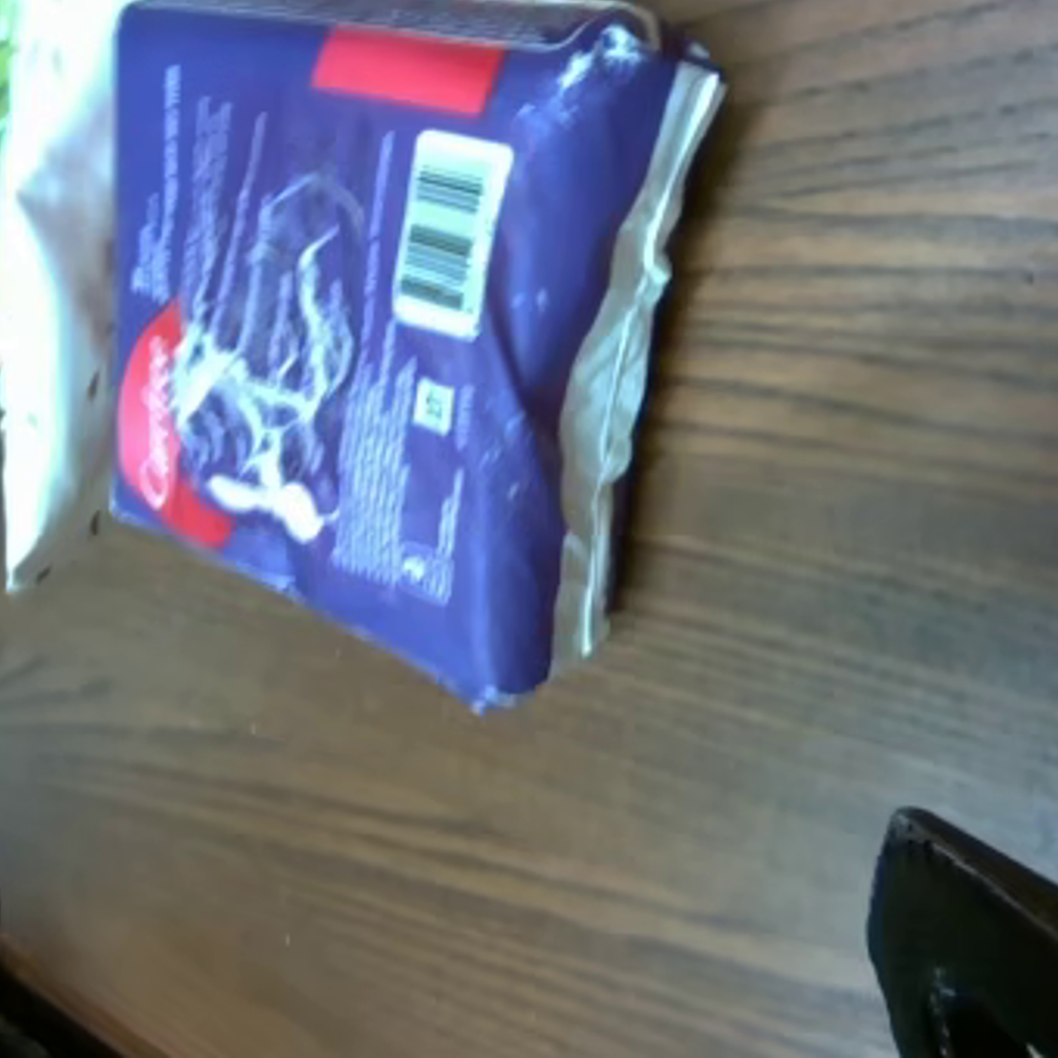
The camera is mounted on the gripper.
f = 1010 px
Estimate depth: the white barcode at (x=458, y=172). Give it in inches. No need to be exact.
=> 7 inches
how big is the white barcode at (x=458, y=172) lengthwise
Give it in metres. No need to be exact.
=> 0.03 metres
